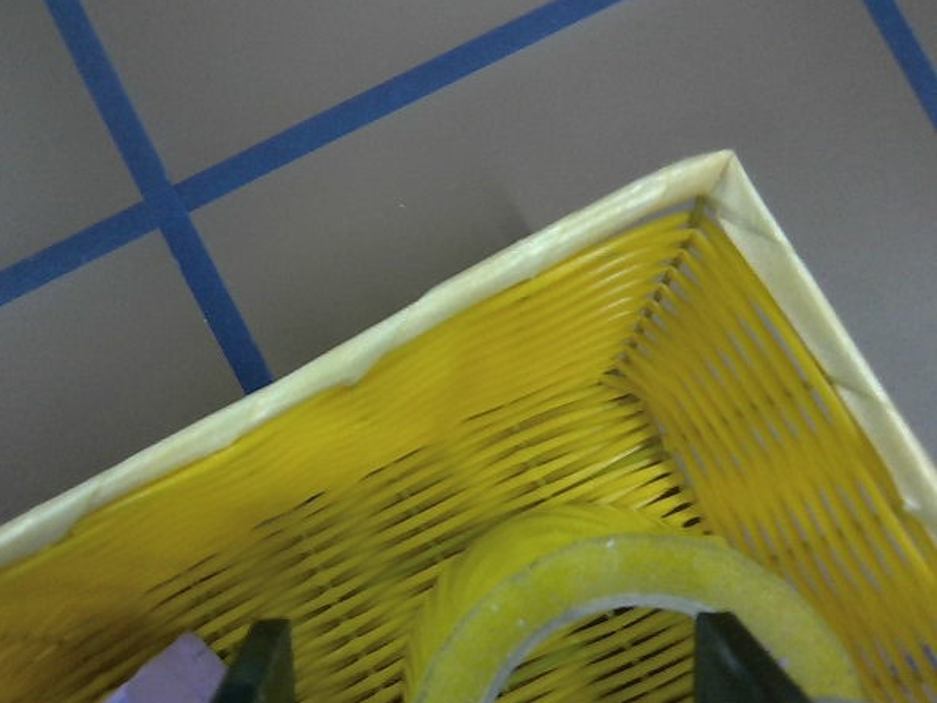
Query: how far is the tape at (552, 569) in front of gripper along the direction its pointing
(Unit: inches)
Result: about 0.3 inches
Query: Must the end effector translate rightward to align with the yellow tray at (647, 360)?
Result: yes
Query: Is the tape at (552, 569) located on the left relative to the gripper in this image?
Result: no
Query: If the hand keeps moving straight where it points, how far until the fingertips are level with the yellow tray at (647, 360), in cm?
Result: about 5.9 centimetres
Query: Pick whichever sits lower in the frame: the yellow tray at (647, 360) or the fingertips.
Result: the fingertips
